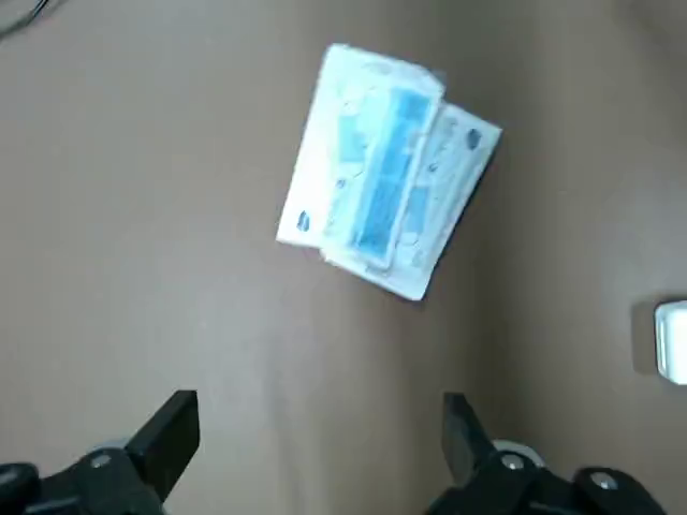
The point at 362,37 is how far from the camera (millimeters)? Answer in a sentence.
In camera coordinates, the point at 362,37 has a depth of 511mm.
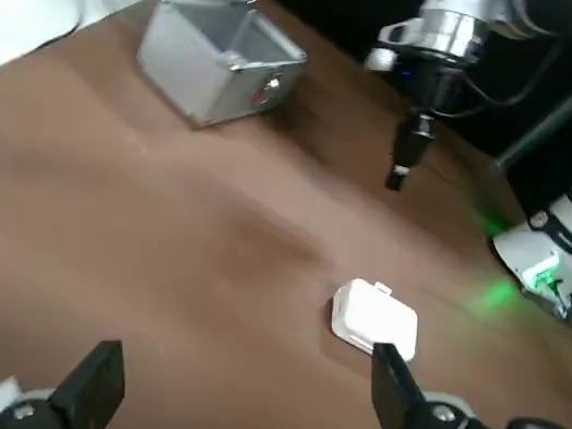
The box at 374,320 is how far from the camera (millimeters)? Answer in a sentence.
In camera coordinates, the box at 374,320 has a depth of 524mm.
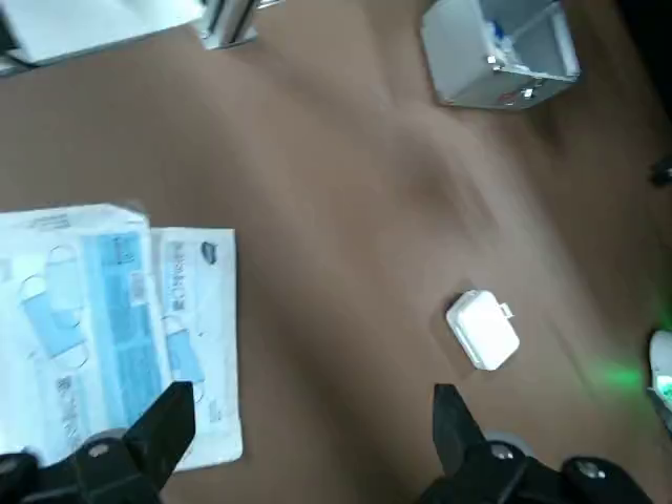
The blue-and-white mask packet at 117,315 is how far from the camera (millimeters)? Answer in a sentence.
In camera coordinates, the blue-and-white mask packet at 117,315 has a depth of 379mm.
